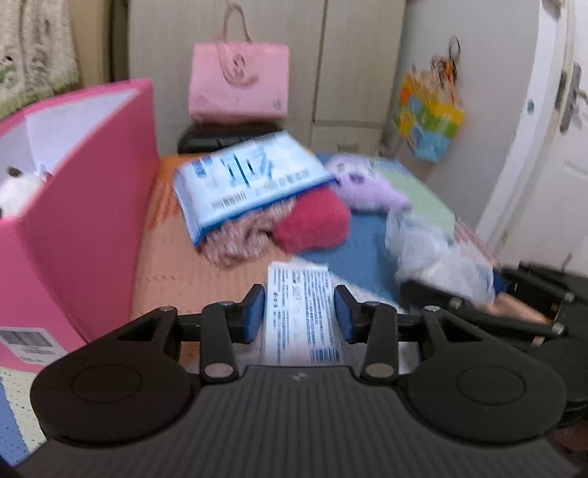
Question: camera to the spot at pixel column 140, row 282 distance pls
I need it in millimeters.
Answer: 170 mm.

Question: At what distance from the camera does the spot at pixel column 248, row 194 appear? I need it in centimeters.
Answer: 20.1 cm.

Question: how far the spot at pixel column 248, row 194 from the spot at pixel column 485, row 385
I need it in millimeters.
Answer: 186 mm.

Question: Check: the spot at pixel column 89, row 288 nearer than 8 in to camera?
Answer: Yep.

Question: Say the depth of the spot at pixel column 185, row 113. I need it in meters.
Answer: 0.874 m.

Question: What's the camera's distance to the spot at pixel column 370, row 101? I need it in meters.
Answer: 1.040 m.

